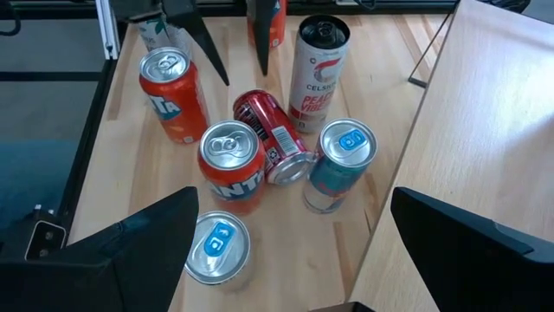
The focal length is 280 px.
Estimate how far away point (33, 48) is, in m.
1.681
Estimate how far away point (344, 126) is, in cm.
26.1
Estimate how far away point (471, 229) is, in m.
0.071
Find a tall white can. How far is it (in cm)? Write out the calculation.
Pixel: (318, 68)
Edges: (293, 68), (337, 79)
Apparent size = √((337 - 293)² + (79 - 68)²) = 45 px
Actual size ≈ 5.2 cm
Depth = focal length · actual size / apparent size = 280 · 5.2 / 45 = 32.4 cm
